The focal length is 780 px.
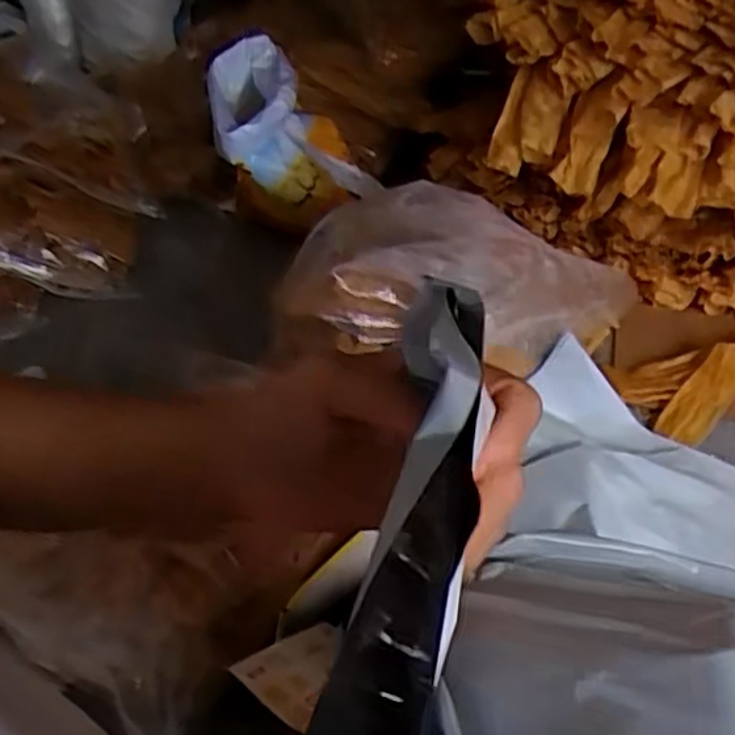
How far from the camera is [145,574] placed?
750mm

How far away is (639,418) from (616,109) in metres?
0.436

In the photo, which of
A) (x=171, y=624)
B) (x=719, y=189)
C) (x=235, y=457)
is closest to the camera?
(x=235, y=457)

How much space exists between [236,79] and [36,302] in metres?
0.549

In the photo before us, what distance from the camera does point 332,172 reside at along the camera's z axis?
1.477 m

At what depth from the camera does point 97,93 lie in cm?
174.2

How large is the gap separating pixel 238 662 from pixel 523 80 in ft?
3.035

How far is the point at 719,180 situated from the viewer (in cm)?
107.2

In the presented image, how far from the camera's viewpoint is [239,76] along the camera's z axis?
1.443 m

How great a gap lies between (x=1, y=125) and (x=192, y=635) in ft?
3.523

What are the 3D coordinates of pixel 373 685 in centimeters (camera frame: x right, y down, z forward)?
(0.1, 7.5, 18.3)

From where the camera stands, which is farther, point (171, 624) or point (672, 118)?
point (672, 118)

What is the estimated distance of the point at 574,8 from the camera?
3.676 feet

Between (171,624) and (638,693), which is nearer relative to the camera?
(638,693)

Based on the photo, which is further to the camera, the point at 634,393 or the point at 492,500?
the point at 634,393

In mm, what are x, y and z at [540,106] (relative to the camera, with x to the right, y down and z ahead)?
(261, -395, 1185)

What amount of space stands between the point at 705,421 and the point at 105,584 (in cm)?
84.4

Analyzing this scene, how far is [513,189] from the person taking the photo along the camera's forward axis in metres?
1.396

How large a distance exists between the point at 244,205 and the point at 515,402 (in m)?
1.447

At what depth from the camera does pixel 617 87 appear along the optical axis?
1.069 m

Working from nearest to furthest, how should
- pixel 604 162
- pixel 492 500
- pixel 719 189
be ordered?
pixel 492 500 → pixel 719 189 → pixel 604 162

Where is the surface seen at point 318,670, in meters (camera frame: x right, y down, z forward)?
(-0.048, 0.294, 0.760)

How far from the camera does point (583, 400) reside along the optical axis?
3.498ft
